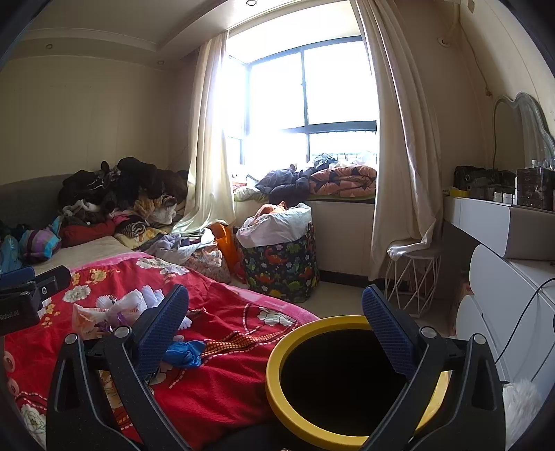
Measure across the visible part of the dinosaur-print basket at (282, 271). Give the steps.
True size ≈ 50.6 cm
Opposite edges: (246, 278), (316, 259)
Apparent size = √((316 - 246)² + (278 - 259)²) = 73 px
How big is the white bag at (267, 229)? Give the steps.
True size ≈ 49.5 cm
Opposite edges: (237, 238), (311, 218)
Apparent size = √((311 - 237)² + (238 - 218)²) = 77 px
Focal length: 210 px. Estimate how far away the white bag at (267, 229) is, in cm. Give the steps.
Distance from the camera = focal length · true size / apparent size = 210 · 49.5 / 77 = 135.0 cm
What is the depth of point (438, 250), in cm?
93.9
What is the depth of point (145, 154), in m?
2.211
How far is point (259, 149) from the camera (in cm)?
257.9
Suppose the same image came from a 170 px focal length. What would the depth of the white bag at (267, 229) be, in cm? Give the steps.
Distance from the camera = focal length · true size / apparent size = 170 · 49.5 / 77 = 109.3 cm
